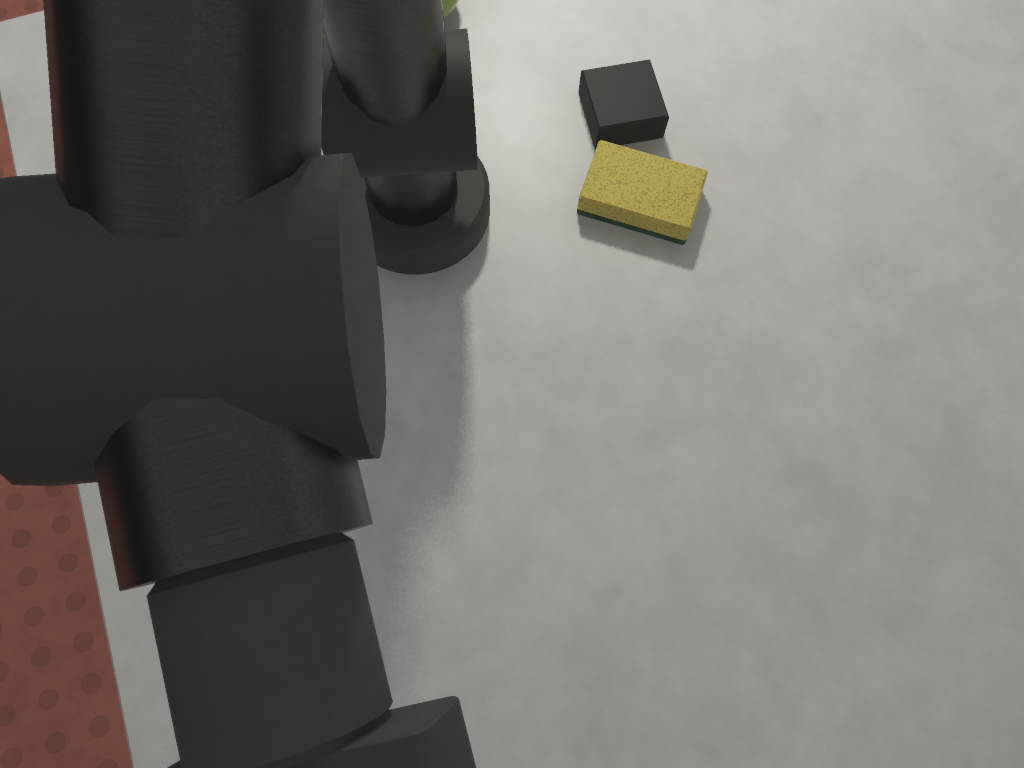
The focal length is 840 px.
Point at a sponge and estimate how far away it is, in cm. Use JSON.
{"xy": [641, 192], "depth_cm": 65.7}
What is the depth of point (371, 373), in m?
0.247
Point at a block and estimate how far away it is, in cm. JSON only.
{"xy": [623, 103], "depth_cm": 68.0}
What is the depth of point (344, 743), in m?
0.211
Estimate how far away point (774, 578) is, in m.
0.579
